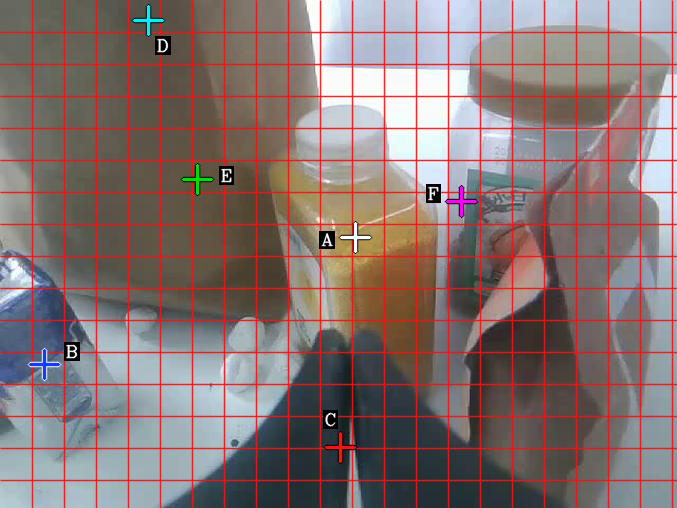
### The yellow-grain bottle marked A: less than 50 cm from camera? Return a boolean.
true

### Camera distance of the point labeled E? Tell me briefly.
26.7 cm, roughly.

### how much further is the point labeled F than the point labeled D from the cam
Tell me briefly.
by 8.6 cm

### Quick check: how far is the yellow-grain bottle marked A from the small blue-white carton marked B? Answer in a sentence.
I'd say 16.5 cm.

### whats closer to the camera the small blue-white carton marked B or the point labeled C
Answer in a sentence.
The point labeled C is in front.

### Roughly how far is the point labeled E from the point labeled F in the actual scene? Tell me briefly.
roughly 14.6 cm

